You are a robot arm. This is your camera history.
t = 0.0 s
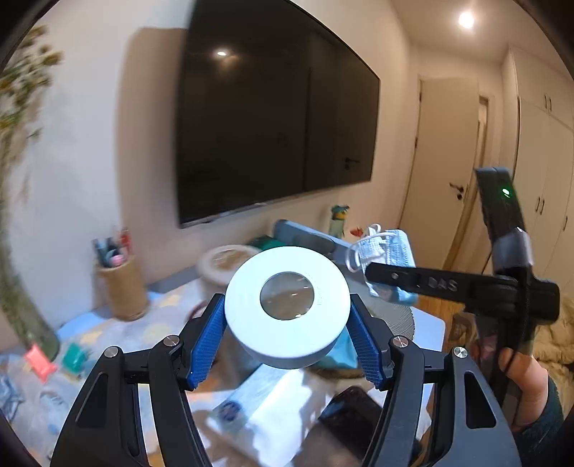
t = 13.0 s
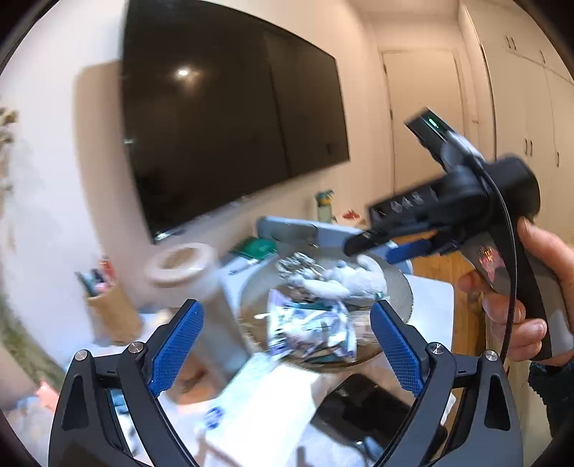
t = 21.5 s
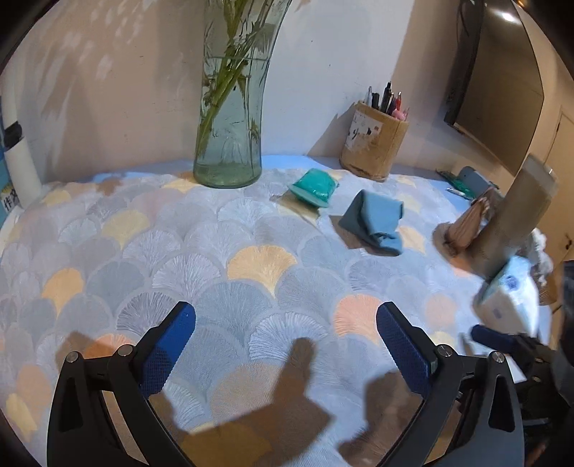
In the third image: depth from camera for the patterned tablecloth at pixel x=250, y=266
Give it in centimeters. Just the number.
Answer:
18.1
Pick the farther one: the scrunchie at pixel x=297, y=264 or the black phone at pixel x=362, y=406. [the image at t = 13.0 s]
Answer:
scrunchie
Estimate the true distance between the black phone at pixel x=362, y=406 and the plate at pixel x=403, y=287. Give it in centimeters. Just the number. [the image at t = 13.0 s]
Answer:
19.0
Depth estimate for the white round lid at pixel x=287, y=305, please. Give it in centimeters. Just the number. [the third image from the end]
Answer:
10.8
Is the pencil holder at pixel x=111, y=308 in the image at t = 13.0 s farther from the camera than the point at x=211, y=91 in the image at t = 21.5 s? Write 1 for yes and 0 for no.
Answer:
1
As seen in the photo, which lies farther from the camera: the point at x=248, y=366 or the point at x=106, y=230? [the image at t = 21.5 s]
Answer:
point at x=106, y=230
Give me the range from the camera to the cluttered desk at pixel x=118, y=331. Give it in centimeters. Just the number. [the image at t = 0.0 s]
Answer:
28.9
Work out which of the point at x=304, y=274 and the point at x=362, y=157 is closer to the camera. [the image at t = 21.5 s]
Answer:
point at x=304, y=274
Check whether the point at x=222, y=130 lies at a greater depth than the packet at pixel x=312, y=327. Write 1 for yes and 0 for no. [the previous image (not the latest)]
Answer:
1
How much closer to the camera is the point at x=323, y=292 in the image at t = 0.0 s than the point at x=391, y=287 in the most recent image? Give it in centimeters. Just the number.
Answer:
9.1
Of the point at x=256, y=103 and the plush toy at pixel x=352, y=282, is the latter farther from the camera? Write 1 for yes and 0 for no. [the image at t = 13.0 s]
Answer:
0
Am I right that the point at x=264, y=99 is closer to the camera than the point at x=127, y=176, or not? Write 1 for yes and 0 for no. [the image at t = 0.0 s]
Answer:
0
